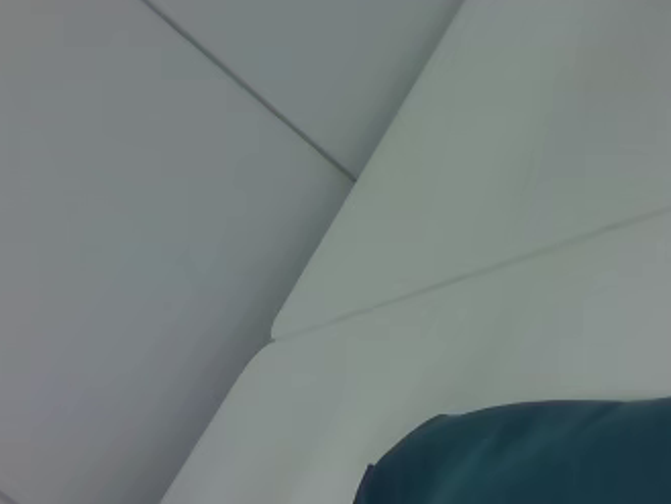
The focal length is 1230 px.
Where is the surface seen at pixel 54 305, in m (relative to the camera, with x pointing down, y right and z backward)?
(0.042, -0.224, -0.981)

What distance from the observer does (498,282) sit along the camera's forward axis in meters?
0.70

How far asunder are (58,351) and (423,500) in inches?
18.21

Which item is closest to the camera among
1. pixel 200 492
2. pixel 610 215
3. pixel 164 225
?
pixel 610 215

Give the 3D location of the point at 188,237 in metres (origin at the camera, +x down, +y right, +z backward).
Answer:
(-0.012, -0.124, -1.034)

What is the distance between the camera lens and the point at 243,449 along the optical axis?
2.843 feet

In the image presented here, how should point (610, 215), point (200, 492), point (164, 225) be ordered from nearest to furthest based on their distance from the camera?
1. point (610, 215)
2. point (200, 492)
3. point (164, 225)

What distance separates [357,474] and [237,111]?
462mm

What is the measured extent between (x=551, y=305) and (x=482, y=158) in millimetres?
249

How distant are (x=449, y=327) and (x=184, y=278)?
0.37 m

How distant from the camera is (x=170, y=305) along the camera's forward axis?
102.1 cm

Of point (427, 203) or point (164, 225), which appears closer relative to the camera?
point (427, 203)

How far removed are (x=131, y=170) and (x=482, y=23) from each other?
0.33m

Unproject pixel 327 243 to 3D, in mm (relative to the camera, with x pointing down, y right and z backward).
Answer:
(-7, -7, -1017)

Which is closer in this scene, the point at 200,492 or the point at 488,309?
the point at 488,309

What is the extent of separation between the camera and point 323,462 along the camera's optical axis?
74.0cm

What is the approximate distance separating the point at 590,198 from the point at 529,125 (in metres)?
0.16

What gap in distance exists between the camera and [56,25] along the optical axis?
100.6 centimetres

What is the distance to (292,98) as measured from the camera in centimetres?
109.1

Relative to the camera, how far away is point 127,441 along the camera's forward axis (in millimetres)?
994

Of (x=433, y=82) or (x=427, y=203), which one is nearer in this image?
(x=427, y=203)

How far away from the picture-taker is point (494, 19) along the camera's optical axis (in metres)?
1.05

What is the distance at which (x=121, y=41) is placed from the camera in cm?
102.9
